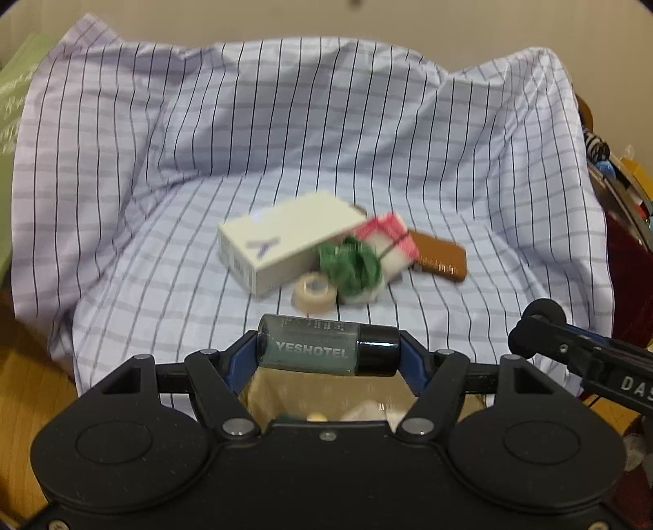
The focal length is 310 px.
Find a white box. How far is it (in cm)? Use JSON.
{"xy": [266, 247], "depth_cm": 34.0}
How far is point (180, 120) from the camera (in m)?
0.46
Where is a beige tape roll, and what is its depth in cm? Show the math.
Position in the image: (316, 295)
Edges: (294, 290), (336, 296)
Span in pixels = sqrt((336 - 294)^2 + (296 - 290)^2) = 42 px
Physical span ≈ 4.7 cm
Distance from the camera = focal length * physical span / span in pixels = 310 * 4.7 / 42 = 34.7 cm
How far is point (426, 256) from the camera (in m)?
0.43
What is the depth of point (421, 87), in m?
0.48
